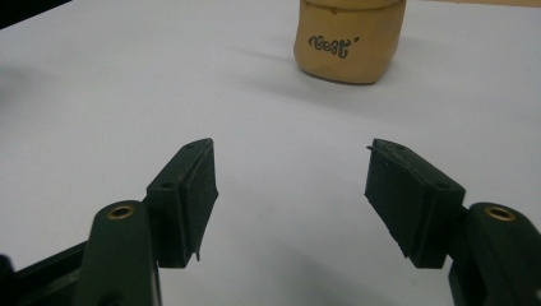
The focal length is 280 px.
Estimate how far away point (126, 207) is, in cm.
7.2
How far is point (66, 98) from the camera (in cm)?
26.4
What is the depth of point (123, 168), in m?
0.189
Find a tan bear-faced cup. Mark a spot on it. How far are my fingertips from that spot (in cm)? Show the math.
Where the fingertips would meet: pixel (291, 169), depth ~ 11.2 cm
Tan bear-faced cup: pixel (348, 33), depth ~ 18.9 cm
Ahead = object depth - fingertip depth = 18.9 - 11.2 = 7.7 cm
Right of the fingertips ~ 4.5 cm
Down from the fingertips ~ -8.8 cm
Distance = sqrt(ahead**2 + right**2 + down**2) = sqrt(7.7**2 + 4.5**2 + (-8.8)**2) = 12.5 cm
